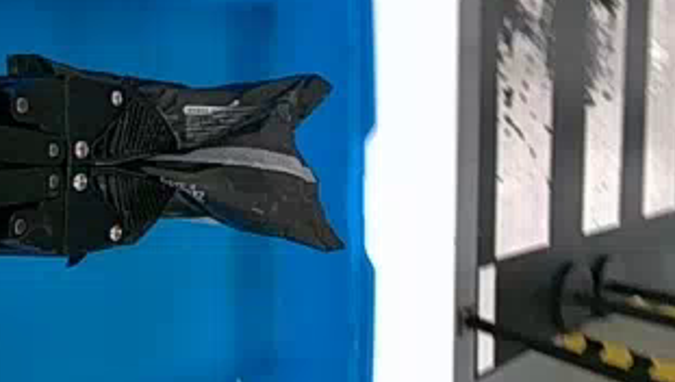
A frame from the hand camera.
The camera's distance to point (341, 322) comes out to 0.31 metres.
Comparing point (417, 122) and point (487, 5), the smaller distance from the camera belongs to point (417, 122).
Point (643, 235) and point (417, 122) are 2.96 metres apart.
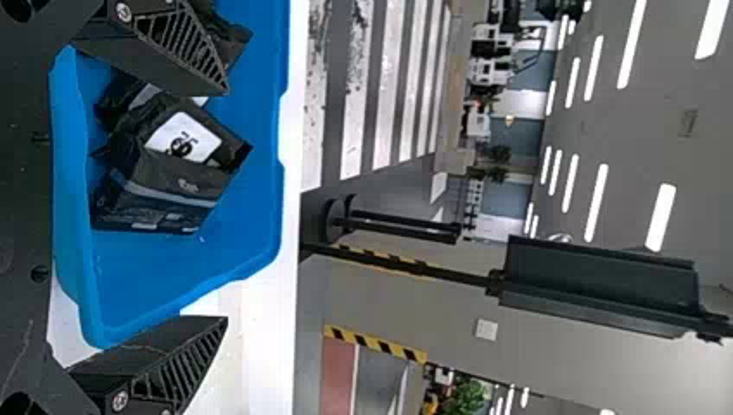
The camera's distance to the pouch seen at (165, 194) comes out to 0.32 metres.
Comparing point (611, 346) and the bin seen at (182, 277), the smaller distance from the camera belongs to the bin seen at (182, 277).
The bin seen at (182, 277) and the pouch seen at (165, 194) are 0.09 metres apart.
